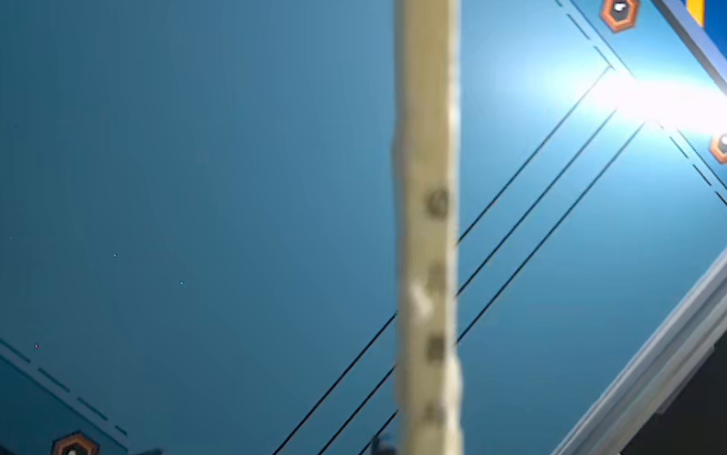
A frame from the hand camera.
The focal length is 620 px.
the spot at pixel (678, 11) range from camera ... 0.594 metres
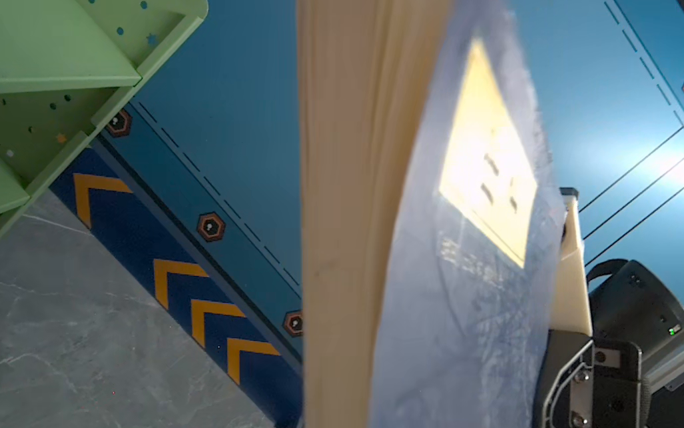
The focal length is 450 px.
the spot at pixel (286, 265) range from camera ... 0.718 metres
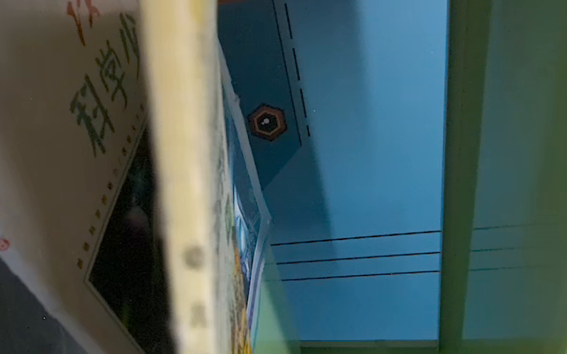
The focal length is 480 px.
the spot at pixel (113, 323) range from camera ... 0.148 metres
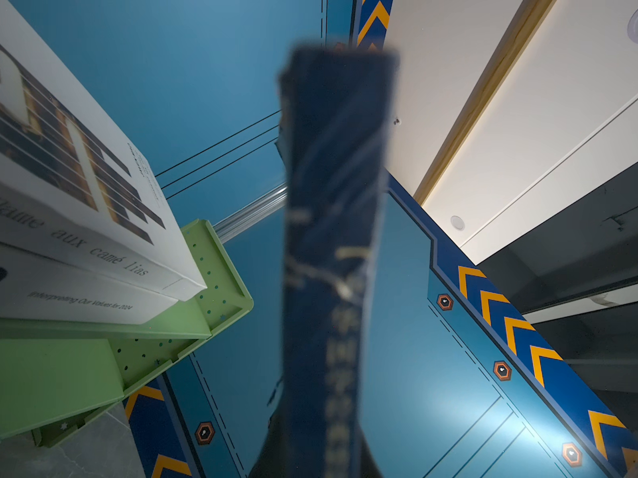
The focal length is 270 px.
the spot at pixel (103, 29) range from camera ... 0.347 metres
